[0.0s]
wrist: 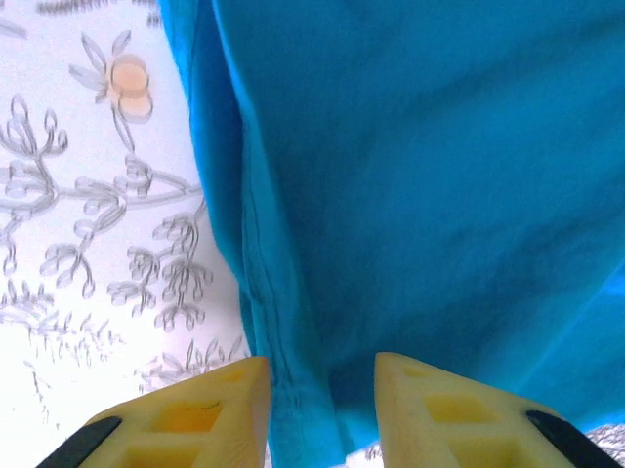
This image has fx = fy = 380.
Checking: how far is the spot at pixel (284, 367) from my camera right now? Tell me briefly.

Looks like 116 mm.

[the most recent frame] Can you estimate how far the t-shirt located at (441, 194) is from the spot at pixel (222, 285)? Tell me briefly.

Looks like 75 mm.

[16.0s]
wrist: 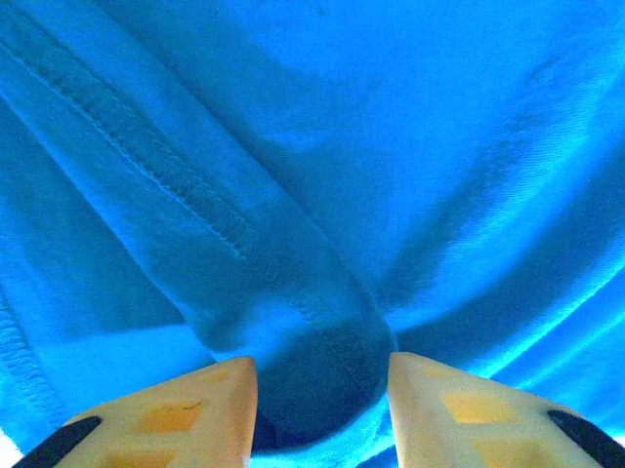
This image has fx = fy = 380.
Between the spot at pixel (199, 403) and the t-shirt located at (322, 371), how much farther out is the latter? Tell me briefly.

Close to 35 mm.

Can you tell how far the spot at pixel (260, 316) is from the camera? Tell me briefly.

Estimated at 98 mm.

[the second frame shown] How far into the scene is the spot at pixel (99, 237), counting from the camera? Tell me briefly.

96 mm or so.

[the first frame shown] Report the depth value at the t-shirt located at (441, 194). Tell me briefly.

Looks like 119 mm.

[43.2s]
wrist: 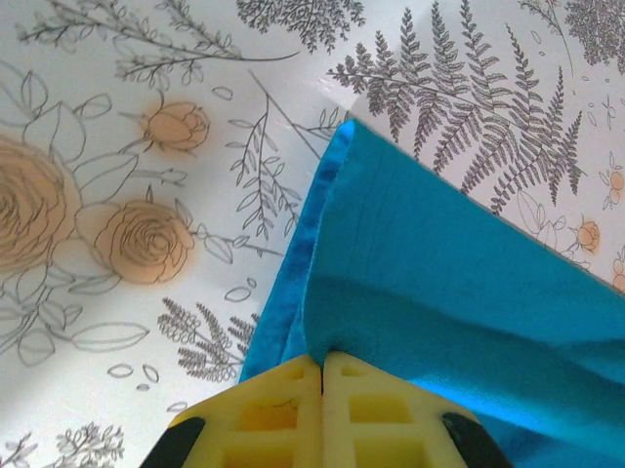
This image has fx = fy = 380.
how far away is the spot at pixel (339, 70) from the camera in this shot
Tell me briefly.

153 mm from the camera.

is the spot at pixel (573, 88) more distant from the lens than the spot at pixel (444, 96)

yes

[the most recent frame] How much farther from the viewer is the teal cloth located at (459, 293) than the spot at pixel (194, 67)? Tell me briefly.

Looks like 41 mm.

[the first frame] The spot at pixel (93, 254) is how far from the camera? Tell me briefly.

Depth: 118 mm.

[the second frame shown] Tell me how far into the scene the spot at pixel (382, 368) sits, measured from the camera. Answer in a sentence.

I'd say 107 mm.

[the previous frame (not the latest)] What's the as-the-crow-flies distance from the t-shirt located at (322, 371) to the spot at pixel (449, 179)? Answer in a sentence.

That's roughly 62 mm.

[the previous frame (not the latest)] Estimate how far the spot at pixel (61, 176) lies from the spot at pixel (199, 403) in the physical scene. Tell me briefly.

roughly 63 mm

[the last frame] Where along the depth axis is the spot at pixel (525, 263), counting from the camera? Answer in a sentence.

I'd estimate 187 mm.

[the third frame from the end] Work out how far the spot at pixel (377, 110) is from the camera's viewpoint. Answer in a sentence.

The spot at pixel (377, 110) sits about 114 mm away.

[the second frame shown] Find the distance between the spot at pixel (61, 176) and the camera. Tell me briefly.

90 mm from the camera.

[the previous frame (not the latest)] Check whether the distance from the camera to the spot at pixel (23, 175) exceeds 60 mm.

yes

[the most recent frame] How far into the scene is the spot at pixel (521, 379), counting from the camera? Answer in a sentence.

I'd say 175 mm.

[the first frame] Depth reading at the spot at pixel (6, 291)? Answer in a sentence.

I'd say 117 mm.

